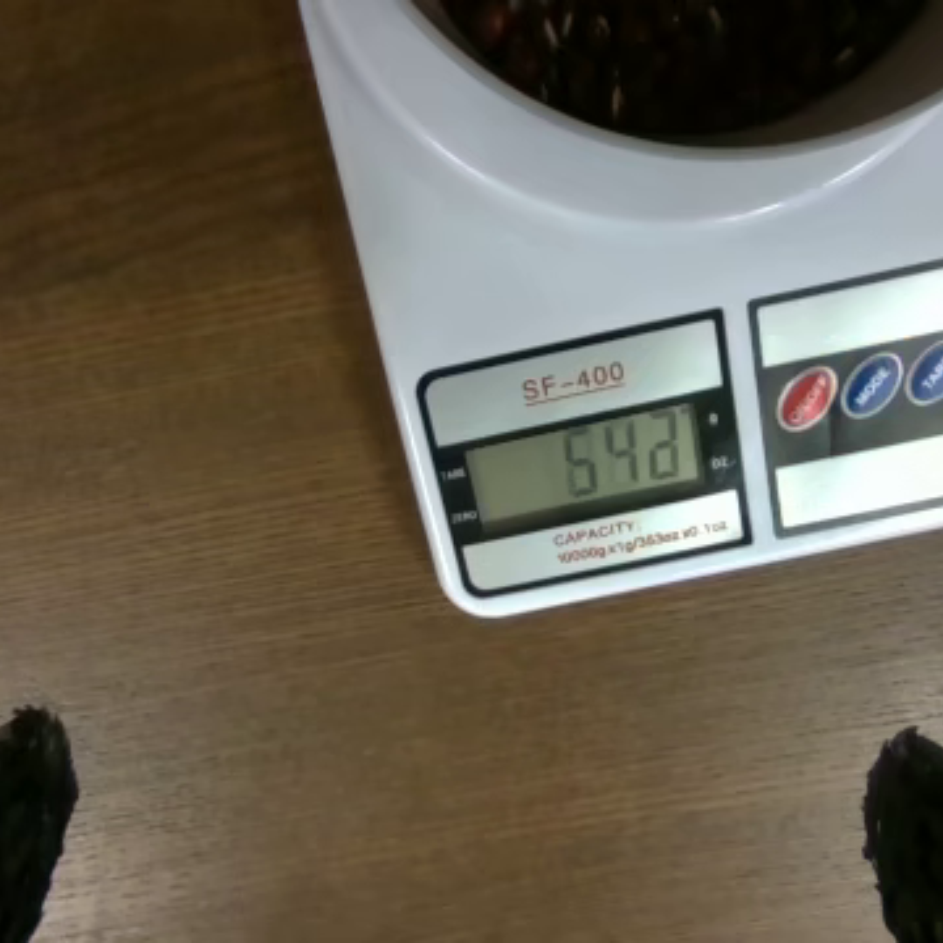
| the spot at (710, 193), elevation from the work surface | 26 millimetres. |
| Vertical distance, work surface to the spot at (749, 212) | 25 millimetres. |
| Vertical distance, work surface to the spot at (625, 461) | 18 millimetres. |
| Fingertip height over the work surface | 122 millimetres. |
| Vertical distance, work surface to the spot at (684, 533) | 16 millimetres. |
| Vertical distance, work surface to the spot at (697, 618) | 0 millimetres. |
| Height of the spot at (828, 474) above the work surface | 17 millimetres. |
